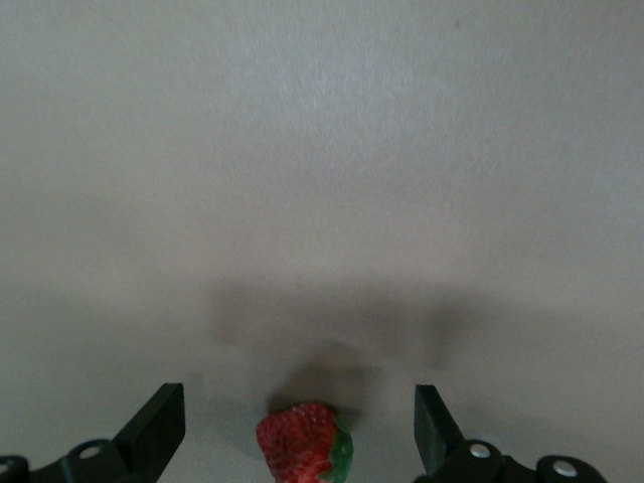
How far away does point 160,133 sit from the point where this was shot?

15.3 cm

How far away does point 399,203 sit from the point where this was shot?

14.8 cm

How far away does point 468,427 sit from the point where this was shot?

15.5 cm

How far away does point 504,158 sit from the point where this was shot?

14.2 cm

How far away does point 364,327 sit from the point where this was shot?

15.4 cm

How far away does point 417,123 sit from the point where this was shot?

14.4 cm

